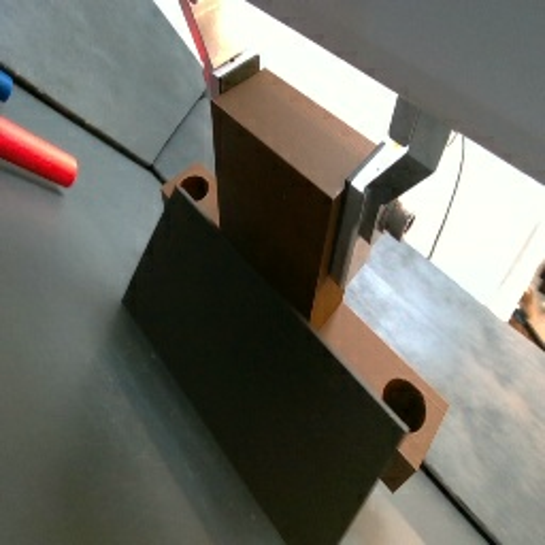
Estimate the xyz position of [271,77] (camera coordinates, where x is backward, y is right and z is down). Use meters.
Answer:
(-0.142, 0.002, -0.063)

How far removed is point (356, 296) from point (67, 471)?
34.5 cm

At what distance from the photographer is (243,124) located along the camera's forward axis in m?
0.124

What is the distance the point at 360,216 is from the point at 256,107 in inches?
2.14

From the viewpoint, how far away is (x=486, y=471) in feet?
0.982

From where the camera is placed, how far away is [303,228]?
120 millimetres

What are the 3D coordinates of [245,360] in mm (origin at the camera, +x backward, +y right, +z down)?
(-127, -8, 25)

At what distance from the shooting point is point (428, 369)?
1.142ft

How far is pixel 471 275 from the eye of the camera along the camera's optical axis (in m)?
0.509

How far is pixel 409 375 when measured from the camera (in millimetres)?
156

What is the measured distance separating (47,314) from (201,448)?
0.064 m

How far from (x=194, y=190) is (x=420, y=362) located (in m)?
0.271

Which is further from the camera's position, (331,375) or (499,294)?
(499,294)

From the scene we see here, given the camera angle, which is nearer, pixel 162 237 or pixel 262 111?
pixel 262 111

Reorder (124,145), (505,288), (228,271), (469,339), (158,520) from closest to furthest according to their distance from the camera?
1. (158,520)
2. (228,271)
3. (469,339)
4. (124,145)
5. (505,288)

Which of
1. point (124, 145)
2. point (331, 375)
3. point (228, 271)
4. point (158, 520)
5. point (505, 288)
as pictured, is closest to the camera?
point (158, 520)

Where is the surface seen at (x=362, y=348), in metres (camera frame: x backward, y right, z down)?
(-0.164, 0.048, 0.027)

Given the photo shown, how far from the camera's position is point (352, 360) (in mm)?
160

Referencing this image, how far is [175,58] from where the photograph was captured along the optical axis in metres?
0.541

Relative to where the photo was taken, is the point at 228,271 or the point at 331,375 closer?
the point at 331,375

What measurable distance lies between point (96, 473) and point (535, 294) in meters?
0.826

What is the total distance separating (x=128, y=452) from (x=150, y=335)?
57 millimetres

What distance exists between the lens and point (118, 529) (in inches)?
3.05
